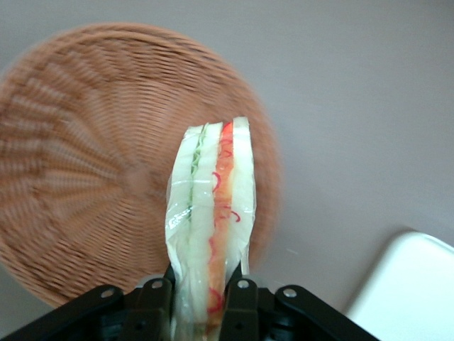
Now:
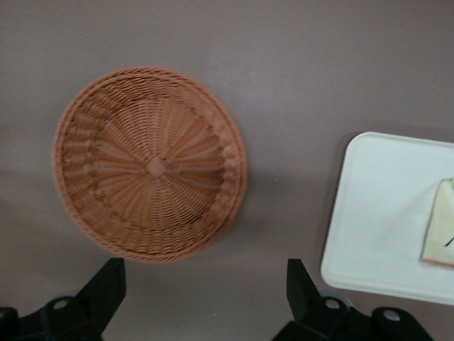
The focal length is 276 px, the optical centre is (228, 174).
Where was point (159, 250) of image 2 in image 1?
hidden
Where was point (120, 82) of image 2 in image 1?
[138, 44]
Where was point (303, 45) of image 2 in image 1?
[391, 100]
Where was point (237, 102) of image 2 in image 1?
[282, 137]
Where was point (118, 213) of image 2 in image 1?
[57, 223]
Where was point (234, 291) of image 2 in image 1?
out of view
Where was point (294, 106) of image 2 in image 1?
[350, 171]
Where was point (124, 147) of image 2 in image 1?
[104, 136]
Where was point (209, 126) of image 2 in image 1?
hidden
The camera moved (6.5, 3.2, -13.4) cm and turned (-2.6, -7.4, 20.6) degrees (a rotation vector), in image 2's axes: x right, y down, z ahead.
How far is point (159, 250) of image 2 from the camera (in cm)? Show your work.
Match in image 1: hidden, so can't triangulate
Depth by eye ≈ 43.8 cm
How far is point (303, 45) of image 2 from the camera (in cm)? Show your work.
Match in image 1: (391, 100)
Lens distortion: small
Corrected for the turn = (391, 100) rotated by (2.6, 7.4, -20.6) degrees = (402, 15)
Parallax in x = 402 − 303 = 99 px
Pixels from centre = 402 − 228 = 174 px
Depth = (focal length × move right − pixels from centre × move ahead) / parallax = (276 × 6.5 − 174 × (-13.4)) / 99 = (1794 − (-2331.6)) / 99 = 4125.6 / 99 = 41.7 cm
